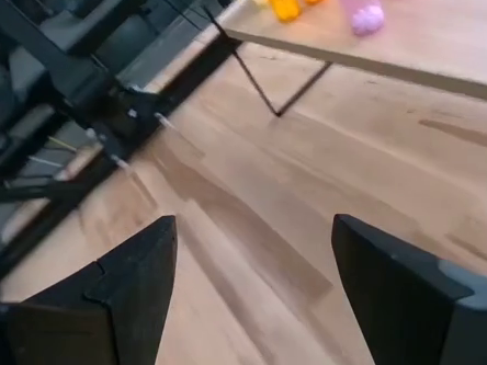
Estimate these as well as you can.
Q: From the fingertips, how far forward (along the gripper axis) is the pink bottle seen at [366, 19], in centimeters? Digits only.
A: 17
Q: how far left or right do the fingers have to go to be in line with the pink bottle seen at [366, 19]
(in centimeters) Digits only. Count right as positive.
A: +9
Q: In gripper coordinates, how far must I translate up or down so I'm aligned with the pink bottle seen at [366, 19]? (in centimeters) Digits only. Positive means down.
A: -7
